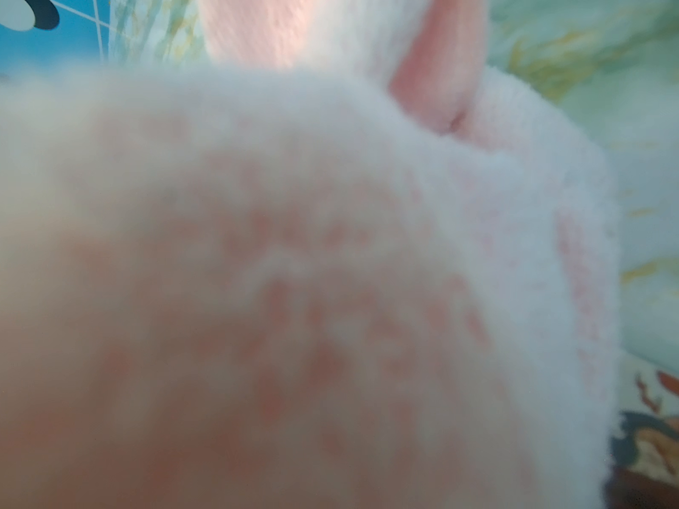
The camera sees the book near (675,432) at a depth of 6.4 cm.
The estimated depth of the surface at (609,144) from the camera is 6.9 cm.
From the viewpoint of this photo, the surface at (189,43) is 26.9 cm away.
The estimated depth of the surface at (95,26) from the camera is 48.1 cm.
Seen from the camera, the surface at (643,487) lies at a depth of 6.8 cm.
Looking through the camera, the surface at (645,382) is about 6.7 cm away.
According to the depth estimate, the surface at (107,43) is 48.5 cm from the camera.
